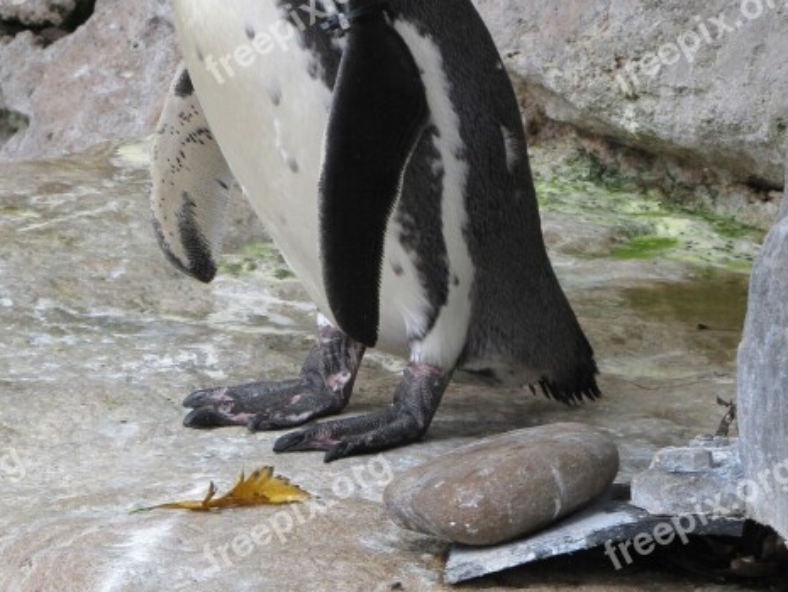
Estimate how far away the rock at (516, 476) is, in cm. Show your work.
Endpoints: (391, 518), (618, 449)
Real size ≈ 26.2 cm
Size in pixels = sqrt((618 - 391)^2 + (518 - 449)^2) = 237 px
Focal length ≈ 3870 px
Distance = focal length * real size / size in pixels = 3870 * 26.2 / 237 = 427.8 cm
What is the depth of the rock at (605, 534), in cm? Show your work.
Endpoints: (443, 569), (741, 519)
Real size ≈ 33.0 cm
Size in pixels = sqrt((741 - 443)^2 + (569 - 519)^2) = 302 px
Distance = focal length * real size / size in pixels = 3870 * 33.0 / 302 = 422.9 cm
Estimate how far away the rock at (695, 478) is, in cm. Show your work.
Endpoints: (630, 481), (744, 481)
Real size ≈ 12.3 cm
Size in pixels = 744 - 630 = 114 px
Distance = focal length * real size / size in pixels = 3870 * 12.3 / 114 = 417.6 cm
